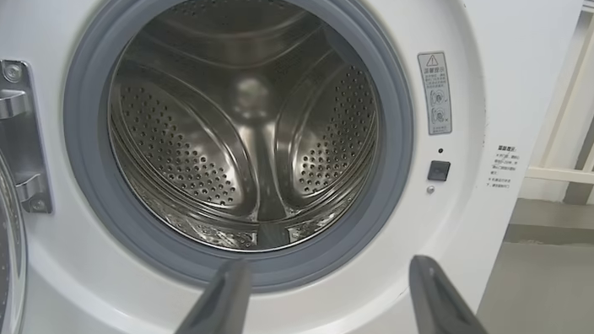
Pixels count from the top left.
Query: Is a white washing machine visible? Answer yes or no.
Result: yes
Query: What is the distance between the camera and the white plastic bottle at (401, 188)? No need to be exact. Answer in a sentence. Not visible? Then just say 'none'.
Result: none
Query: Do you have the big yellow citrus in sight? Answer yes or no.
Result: no
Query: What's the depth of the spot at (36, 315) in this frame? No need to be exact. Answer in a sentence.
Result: That's 0.43 meters.
